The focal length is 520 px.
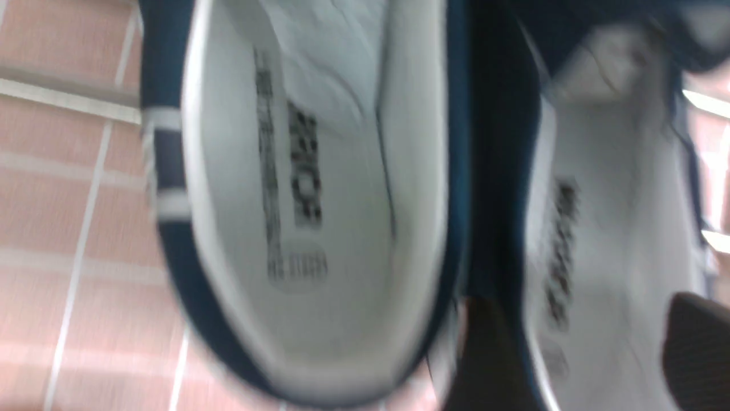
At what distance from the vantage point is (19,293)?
21.1 cm

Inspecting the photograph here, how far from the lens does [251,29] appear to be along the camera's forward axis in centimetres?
12.5

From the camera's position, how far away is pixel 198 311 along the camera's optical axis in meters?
0.101

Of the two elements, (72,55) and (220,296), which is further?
(72,55)

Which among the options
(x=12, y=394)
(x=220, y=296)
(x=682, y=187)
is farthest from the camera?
(x=12, y=394)

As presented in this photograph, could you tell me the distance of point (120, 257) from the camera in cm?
22.2

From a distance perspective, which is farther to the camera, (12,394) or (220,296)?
(12,394)

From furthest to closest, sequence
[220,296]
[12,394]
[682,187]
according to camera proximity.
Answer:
[12,394]
[682,187]
[220,296]

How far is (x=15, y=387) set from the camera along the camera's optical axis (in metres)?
0.210

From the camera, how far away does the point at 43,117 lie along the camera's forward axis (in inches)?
8.46

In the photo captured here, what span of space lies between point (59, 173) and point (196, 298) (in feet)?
0.508

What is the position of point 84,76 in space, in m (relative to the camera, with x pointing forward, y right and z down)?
(0.220, -0.123, -0.058)

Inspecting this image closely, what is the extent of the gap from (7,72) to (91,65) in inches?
1.26

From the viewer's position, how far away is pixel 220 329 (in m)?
0.100

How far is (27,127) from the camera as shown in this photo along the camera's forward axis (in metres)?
0.213

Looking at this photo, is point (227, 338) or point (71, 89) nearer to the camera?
point (227, 338)

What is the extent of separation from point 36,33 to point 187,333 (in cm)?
14.1

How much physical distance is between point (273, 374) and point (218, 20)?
3.04 inches

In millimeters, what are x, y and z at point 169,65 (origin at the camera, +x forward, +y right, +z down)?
(102, -40, -29)

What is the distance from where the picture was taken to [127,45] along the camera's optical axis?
0.737ft

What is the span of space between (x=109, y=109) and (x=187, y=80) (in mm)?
142

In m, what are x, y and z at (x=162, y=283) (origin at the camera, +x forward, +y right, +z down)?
(0.226, -0.093, 0.030)
